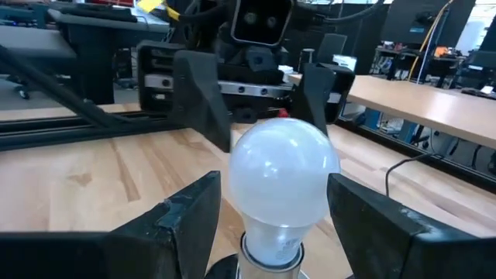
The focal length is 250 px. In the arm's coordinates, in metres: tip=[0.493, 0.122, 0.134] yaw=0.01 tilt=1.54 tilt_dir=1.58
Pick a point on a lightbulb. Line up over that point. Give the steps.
Lightbulb: pixel (283, 182)
Going straight down, the gripper lands at: (273, 195)
Gap right in the image ≈ 0.004 m
Gap up in the image ≈ 0.003 m
Image right, in the arm's axes = (cos(yaw), sin(yaw)) = (cos(0.01), sin(0.01)) = (1.000, 0.010)
Image up, in the arm's axes = (-sin(yaw), cos(yaw)) = (-0.010, 1.000)
Move = gap right × image right + gap up × image up = 0.004 × (1.000, 0.010) + 0.003 × (-0.010, 1.000) = (0.004, 0.003) m
New position = tip + move = (0.493, 0.122) + (0.004, 0.003) = (0.497, 0.125) m
Length of the move = √(0.004² + 0.003²) = 0.005 m
Lined up already (within 0.02 m)? 0.005 < 0.02, so yes
